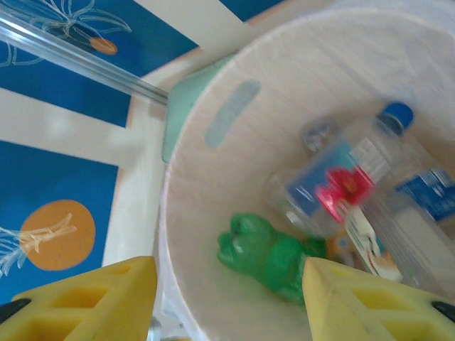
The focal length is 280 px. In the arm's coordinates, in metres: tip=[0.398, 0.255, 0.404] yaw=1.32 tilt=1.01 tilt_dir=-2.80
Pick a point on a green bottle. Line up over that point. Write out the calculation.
Green bottle: at (266, 259)
Where the gripper would land: (382, 265)
Gap right in the picture: about -0.101 m
Gap up in the picture: about 0.005 m
Picture right, in the arm's axes = (cos(yaw), sin(yaw)) = (cos(1.32), sin(1.32)) = (0.248, 0.969)
Picture up, in the arm's axes = (-sin(yaw), cos(yaw)) = (-0.969, 0.248)
Move = gap right * picture right + gap up * picture up = -0.101 * (0.248, 0.969) + 0.005 * (-0.969, 0.248) = (-0.030, -0.097) m
New position = tip + move = (0.398, 0.255) + (-0.030, -0.097) = (0.368, 0.158) m
Distance to move = sqrt((-0.030)^2 + (-0.097)^2) = 0.102 m
Lined up before the move (within 0.02 m)? 0.102 >= 0.02, so no
